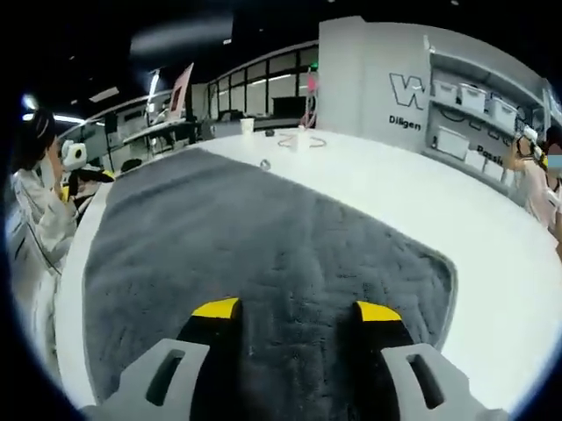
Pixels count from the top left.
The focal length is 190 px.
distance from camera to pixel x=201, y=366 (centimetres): 4.5
